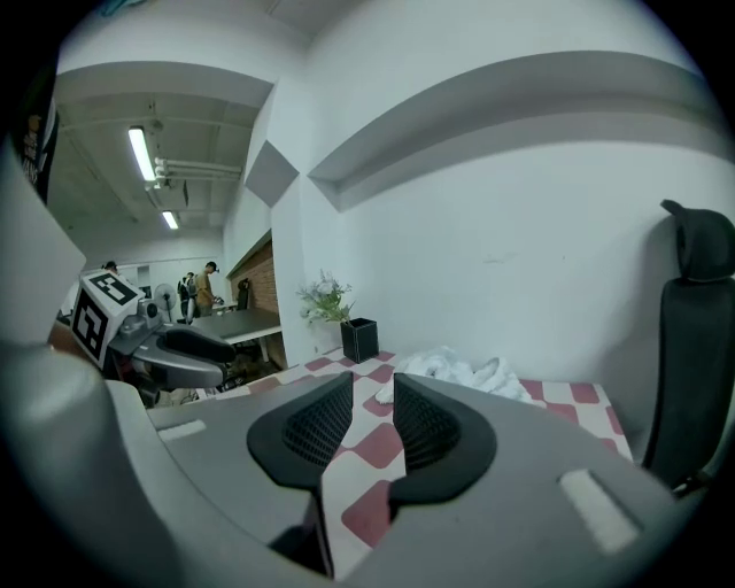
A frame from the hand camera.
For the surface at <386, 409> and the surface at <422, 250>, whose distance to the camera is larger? the surface at <422, 250>
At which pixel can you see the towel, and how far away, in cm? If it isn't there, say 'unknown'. <466, 371>, 27.4 cm
